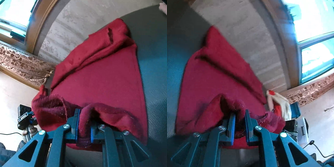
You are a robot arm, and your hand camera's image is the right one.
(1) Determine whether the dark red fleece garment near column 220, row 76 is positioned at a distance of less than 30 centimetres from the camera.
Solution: Yes
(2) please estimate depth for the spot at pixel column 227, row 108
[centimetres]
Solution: About 11.1 centimetres
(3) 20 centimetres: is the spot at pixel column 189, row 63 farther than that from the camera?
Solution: No
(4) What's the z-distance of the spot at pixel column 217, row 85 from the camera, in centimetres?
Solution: About 19.0 centimetres
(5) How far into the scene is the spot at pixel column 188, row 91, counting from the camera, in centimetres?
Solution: About 11.8 centimetres
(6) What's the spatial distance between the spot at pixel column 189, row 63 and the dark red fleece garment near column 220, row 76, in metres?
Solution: About 0.090 metres
